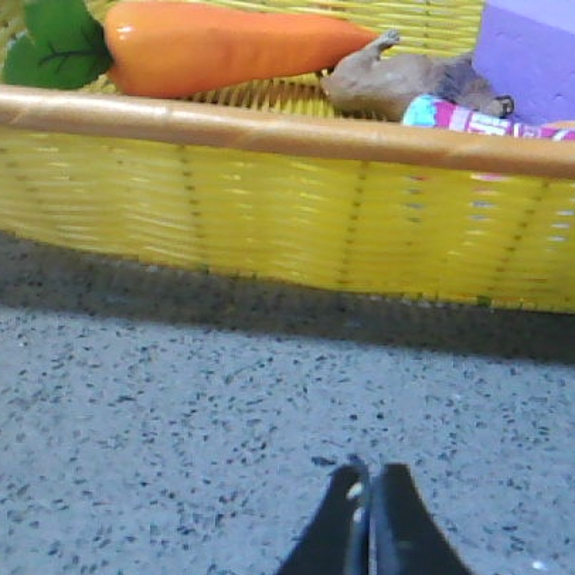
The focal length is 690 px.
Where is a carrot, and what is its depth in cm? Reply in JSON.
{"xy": [172, 48], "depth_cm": 30.5}
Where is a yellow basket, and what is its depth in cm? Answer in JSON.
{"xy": [244, 180], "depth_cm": 17.6}
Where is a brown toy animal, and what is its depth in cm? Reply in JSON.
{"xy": [367, 84], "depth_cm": 33.1}
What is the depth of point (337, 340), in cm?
21.4
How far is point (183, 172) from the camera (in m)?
0.175
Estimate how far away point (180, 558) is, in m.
0.150
